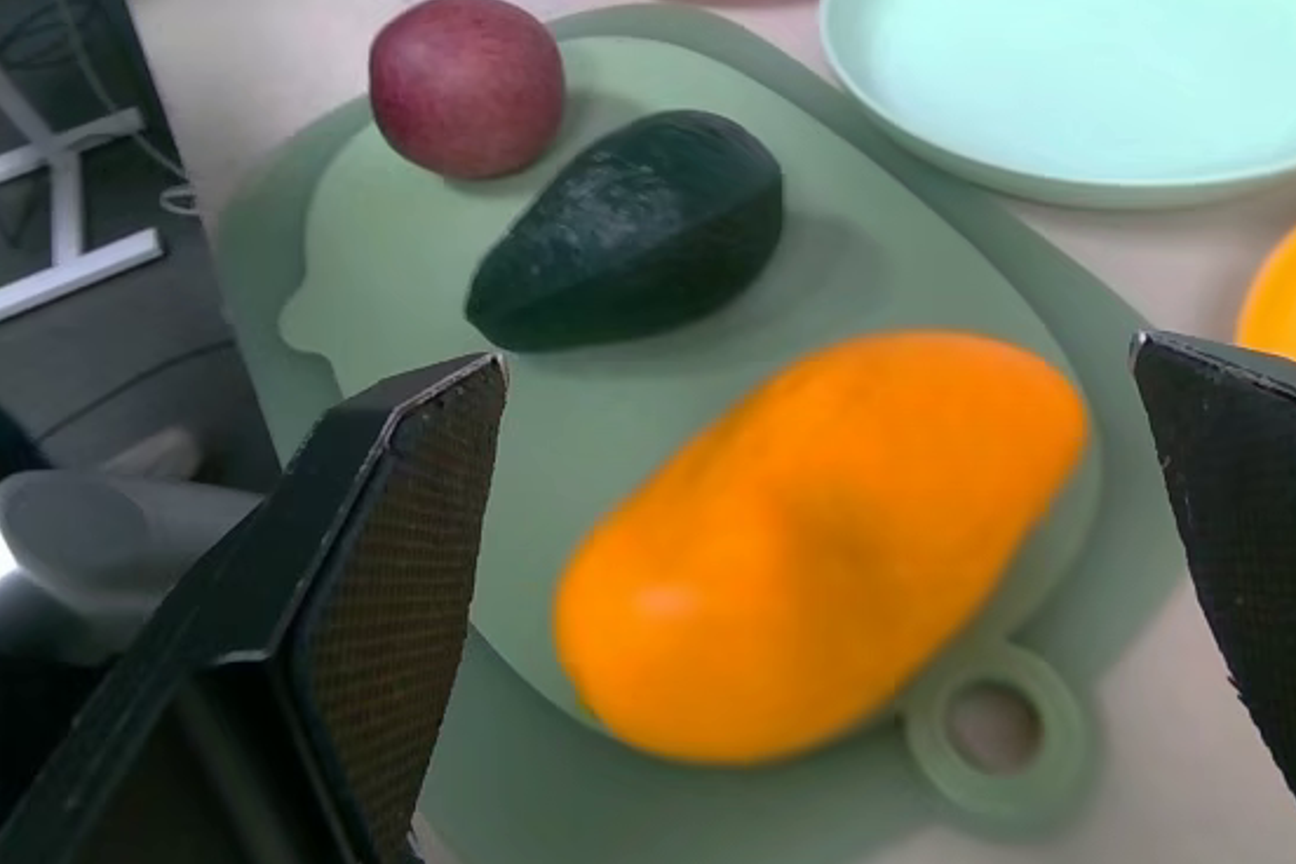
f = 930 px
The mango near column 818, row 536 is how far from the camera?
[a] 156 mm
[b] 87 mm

a

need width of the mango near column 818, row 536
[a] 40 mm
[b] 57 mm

b

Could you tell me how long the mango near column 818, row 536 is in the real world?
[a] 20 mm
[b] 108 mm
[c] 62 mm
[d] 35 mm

b

